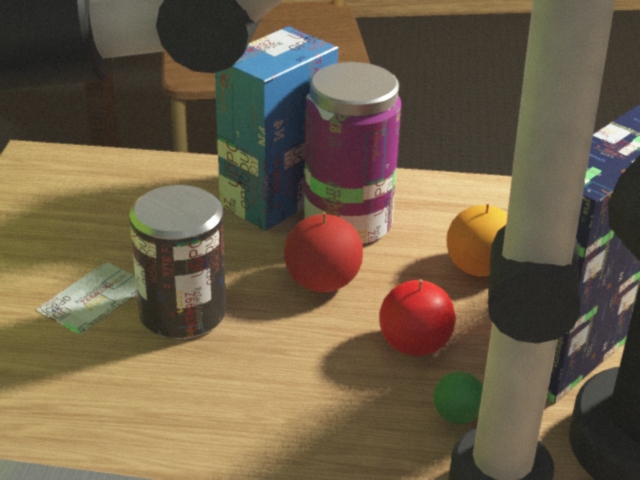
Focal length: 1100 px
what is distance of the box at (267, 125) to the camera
It's about 98.1 cm away.

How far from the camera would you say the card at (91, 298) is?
Approximately 95.7 cm.

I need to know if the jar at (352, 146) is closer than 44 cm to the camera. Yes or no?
No.

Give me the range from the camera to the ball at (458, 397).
Somewhere near 82.0 cm.

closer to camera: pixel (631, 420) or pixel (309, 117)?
Pixel (631, 420), it seems.

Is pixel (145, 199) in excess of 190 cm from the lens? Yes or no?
No.

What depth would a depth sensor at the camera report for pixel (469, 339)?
Its depth is about 92.5 cm.

